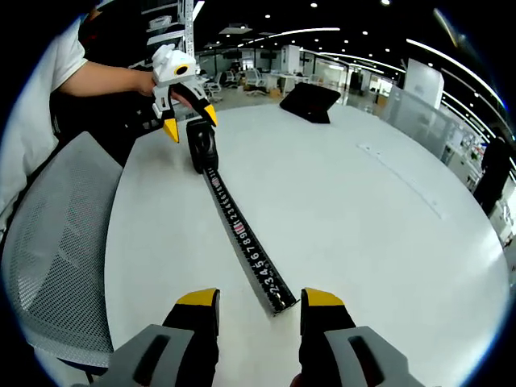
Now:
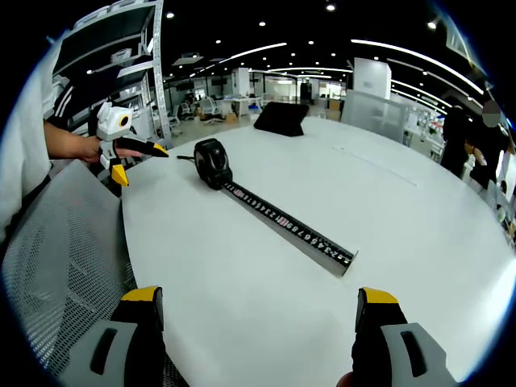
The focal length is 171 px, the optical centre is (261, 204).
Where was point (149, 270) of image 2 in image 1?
[116, 242]
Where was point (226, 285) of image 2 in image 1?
[160, 277]
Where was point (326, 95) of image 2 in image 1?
[376, 90]
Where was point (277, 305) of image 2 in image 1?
hidden
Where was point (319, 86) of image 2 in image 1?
[370, 79]
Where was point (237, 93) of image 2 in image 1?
[285, 69]
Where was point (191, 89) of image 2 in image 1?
[238, 59]
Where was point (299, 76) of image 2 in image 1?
[351, 64]
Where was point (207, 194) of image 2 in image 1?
[190, 177]
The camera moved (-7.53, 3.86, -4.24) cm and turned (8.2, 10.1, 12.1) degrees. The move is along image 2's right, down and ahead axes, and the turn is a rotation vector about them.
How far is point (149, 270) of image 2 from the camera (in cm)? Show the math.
In image 1: (116, 242)
Lens distortion: too large to triangulate
Depth by eye ≈ 16.4 cm
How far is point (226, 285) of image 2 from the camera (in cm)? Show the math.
In image 1: (160, 277)
Lens distortion: too large to triangulate
Depth by eye ≈ 15.7 cm
